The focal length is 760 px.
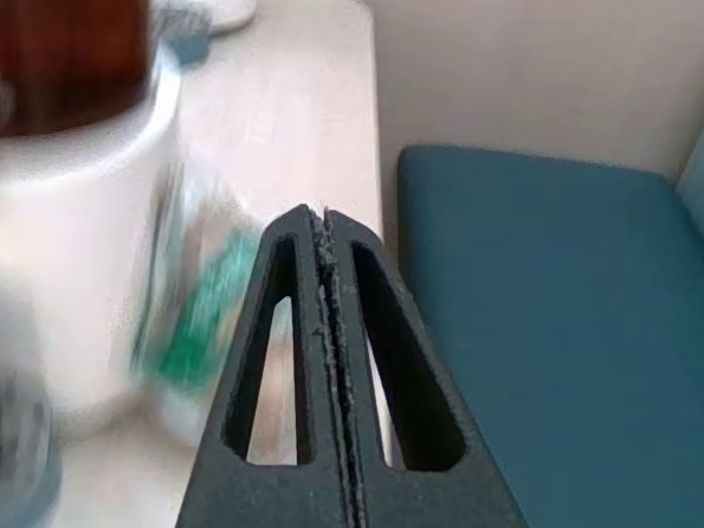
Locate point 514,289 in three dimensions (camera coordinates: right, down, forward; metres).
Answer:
(0.242, 0.040, 1.210)

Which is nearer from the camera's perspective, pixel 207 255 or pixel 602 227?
pixel 207 255

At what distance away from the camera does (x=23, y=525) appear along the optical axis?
46.2 cm

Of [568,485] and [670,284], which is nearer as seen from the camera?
[568,485]

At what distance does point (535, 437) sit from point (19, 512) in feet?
2.277

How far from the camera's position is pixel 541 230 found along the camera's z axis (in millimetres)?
1334

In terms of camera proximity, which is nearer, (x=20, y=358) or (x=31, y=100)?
(x=31, y=100)

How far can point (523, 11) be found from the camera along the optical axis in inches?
51.73

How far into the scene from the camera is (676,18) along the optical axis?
1315 mm

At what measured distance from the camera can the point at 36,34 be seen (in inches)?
15.06

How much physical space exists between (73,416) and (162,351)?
3.44 inches

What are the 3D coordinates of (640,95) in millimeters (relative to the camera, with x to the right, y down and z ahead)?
(495, -293, 1403)

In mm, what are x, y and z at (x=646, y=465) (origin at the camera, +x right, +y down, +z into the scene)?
(353, 246, 977)

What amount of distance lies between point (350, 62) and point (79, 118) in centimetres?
73.4

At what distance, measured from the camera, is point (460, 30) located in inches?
52.66

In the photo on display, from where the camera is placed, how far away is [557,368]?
108.9 centimetres

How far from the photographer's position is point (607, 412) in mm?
1038

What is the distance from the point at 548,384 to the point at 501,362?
6.7cm

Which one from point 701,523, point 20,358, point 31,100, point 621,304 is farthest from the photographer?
point 621,304

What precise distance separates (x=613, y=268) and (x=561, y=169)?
280 millimetres

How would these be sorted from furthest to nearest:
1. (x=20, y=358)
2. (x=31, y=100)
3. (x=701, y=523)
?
(x=701, y=523) → (x=20, y=358) → (x=31, y=100)

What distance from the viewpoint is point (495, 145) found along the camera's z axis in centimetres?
147.9

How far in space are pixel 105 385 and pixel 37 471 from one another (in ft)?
0.294
